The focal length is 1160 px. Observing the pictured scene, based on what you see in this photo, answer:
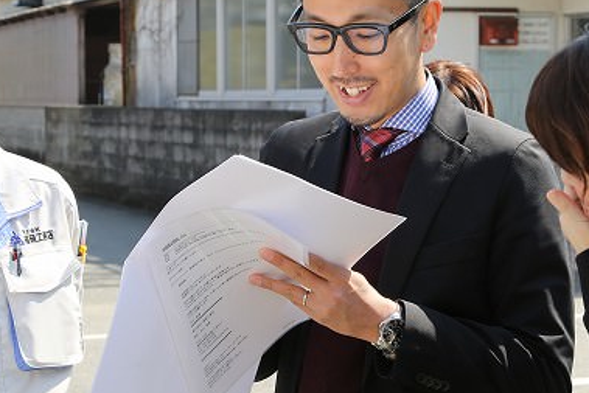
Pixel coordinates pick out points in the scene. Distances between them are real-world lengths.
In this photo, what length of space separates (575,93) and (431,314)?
0.53 metres

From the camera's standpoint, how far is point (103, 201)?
65.4 ft

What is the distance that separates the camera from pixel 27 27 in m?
24.7

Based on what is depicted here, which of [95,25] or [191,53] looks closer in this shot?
[191,53]

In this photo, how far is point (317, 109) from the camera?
47.9 feet

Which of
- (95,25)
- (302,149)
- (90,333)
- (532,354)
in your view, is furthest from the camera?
(95,25)

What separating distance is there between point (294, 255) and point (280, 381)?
50cm

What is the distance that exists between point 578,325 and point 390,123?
292 inches

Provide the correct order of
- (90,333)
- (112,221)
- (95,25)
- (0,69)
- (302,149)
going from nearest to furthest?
(302,149), (90,333), (112,221), (95,25), (0,69)

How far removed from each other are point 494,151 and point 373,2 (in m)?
0.42

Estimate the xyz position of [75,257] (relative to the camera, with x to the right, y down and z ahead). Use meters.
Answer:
(-0.57, 0.16, 3.05)

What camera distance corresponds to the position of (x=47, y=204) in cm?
301

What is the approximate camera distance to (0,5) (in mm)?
34284

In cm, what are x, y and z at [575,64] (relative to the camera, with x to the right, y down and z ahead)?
(53, -25, 215)

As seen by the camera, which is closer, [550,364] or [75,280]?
[550,364]

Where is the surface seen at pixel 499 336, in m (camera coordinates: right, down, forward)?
(0.42, 0.29, 2.39)

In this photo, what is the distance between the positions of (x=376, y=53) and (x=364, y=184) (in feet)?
0.98

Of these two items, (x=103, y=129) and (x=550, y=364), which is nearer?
(x=550, y=364)

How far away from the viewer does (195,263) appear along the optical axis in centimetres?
234

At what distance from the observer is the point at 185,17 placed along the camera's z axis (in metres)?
18.5

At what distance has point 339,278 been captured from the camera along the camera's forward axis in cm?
223

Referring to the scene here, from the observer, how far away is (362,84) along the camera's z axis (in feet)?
8.46

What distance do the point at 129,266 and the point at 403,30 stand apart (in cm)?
80
